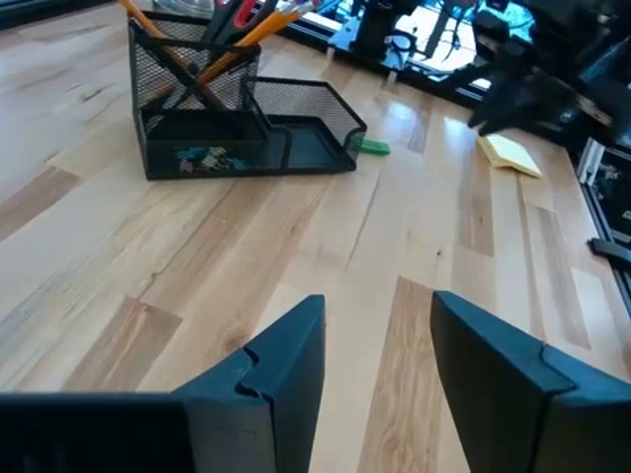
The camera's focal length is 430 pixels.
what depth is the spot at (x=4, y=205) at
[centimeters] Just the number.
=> 31.3
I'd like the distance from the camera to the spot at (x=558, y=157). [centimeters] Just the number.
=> 64.0
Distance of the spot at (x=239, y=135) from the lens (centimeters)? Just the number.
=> 43.5
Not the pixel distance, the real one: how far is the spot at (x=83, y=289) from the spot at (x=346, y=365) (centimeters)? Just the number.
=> 17.6
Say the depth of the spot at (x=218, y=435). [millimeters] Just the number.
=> 41
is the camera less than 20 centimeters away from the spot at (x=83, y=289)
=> no
